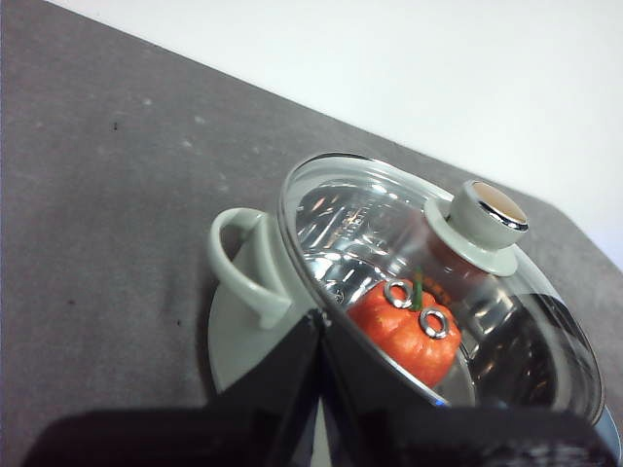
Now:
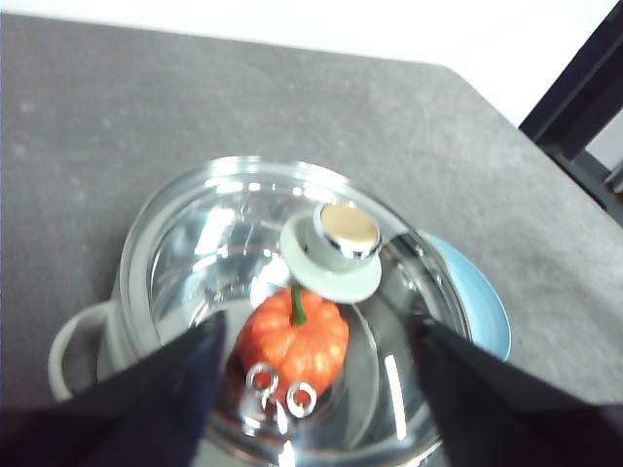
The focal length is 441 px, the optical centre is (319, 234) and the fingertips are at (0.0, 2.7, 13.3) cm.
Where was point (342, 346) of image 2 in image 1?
[453, 347]
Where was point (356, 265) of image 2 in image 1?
[499, 236]
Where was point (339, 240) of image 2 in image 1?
[489, 205]
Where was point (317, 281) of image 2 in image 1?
[458, 244]
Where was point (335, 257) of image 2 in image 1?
[483, 217]
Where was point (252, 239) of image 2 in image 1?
[368, 257]
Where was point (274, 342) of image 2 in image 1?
[389, 313]
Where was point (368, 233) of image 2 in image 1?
[515, 215]
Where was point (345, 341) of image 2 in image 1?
[456, 344]
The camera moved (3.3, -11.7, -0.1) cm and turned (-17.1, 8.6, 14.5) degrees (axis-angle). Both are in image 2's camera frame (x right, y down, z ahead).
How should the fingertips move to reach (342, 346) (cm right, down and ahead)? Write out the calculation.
Same point in image 1: (453, 347)
Lens distortion: small
With the camera's turn undone = (453, 347) rotated by (17.1, -8.6, -14.5) degrees = (388, 186)
Disparity in y = 186 - 346 = -160 px
Pixels from centre = 186 - 234 = -48 px
Depth = (focal length × move down - pixels from centre × move ahead) / disparity = (441 × (-11.7) - (-48) × (-0.1)) / (-160) = (-5159.7 - 4.8) / (-160) = -5164.5 / (-160) = 32.3 cm
Right of the camera = (x - centre x) × depth / focal length = (342 - 319) × 32.3 / 441 = 1.7 cm
Down from the camera = (y - centre y) × depth / focal length = (346 - 234) × 32.3 / 441 = 8.2 cm
From the fingertips = (right, down, depth) - fingertips = (1.7, 8.2, 32.3) - (0.0, 2.7, 13.3) = (1.7, 5.5, 19.0) cm
Would the fingertips close on that exact spot? no
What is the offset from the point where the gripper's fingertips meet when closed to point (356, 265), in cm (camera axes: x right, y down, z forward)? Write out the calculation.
Same point in image 1: (499, 236)
Lens distortion: small
With the camera's turn undone = (499, 236) rotated by (17.1, -8.6, -14.5) degrees = (412, 67)
Disparity in y = 67 - 265 = -198 px
Pixels from centre = 67 - 234 = -167 px
Depth = (focal length × move down - pixels from centre × move ahead) / disparity = (441 × (-11.7) - (-167) × (-0.1)) / (-198) = (-5159.7 - 16.7) / (-198) = -5176.4 / (-198) = 26.1 cm
Right of the camera = (x - centre x) × depth / focal length = (356 - 319) × 26.1 / 441 = 2.2 cm
Down from the camera = (y - centre y) × depth / focal length = (265 - 234) × 26.1 / 441 = 1.8 cm
From the fingertips = (right, down, depth) - fingertips = (2.2, 1.8, 26.1) - (0.0, 2.7, 13.3) = (2.2, -0.9, 12.8) cm
Would the fingertips close on that exact spot? no
